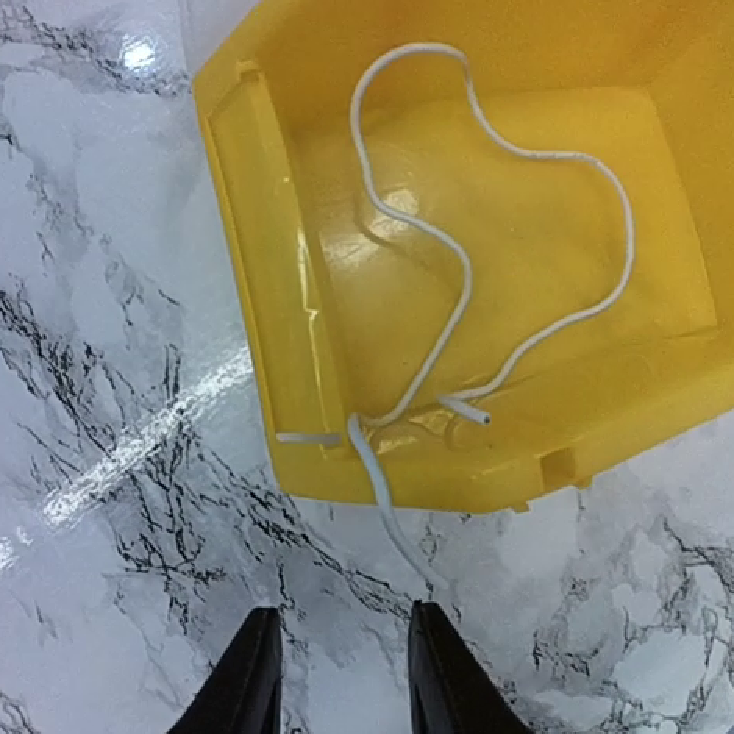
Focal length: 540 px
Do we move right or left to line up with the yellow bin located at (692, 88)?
I'm going with right.
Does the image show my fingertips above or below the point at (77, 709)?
In the image, the fingertips are above the point at (77, 709).
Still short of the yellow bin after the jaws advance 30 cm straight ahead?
Nope
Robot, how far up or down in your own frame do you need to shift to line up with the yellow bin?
11.0 cm up.
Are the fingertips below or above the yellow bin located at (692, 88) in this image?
In the image, the fingertips are below the yellow bin located at (692, 88).
